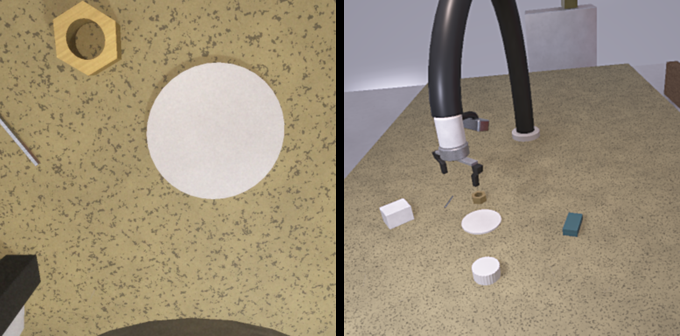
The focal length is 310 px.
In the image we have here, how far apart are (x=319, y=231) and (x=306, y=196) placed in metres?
0.030

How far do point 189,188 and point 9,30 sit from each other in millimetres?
141

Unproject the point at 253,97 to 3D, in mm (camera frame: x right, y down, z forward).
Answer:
(53, -43, 188)

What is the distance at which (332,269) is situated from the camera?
228 millimetres

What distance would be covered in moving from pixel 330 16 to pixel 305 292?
0.637 ft

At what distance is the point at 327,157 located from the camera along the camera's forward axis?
203 millimetres

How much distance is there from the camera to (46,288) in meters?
0.236

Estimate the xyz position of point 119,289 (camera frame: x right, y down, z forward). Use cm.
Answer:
(-3.6, 9.1, 23.5)

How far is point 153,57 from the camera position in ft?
0.610

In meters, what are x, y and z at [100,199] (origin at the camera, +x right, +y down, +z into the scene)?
(-0.045, 0.021, 0.214)

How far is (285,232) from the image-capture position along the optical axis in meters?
0.220

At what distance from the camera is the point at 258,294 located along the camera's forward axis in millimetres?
236

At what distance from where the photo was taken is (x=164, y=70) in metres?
0.188

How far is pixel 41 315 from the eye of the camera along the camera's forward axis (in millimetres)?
243

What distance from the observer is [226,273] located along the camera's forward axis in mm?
230
